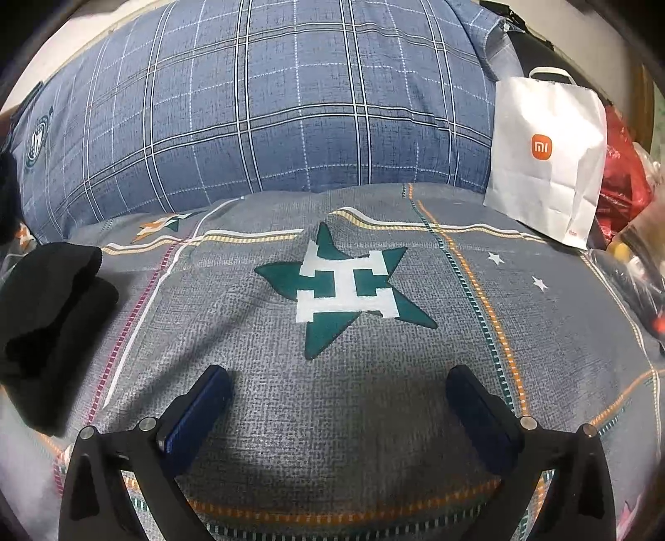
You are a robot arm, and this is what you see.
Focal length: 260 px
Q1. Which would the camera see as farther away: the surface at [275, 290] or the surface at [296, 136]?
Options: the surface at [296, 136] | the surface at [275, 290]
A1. the surface at [296, 136]

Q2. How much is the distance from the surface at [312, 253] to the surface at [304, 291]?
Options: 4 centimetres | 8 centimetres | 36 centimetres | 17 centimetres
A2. 4 centimetres

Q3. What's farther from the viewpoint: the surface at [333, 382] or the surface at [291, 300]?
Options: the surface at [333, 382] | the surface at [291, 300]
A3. the surface at [291, 300]

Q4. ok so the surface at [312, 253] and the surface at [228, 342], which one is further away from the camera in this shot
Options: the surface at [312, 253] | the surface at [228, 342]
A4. the surface at [312, 253]

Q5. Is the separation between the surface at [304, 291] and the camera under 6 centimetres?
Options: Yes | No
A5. No

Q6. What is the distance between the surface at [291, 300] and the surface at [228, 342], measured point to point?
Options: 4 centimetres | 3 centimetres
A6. 4 centimetres

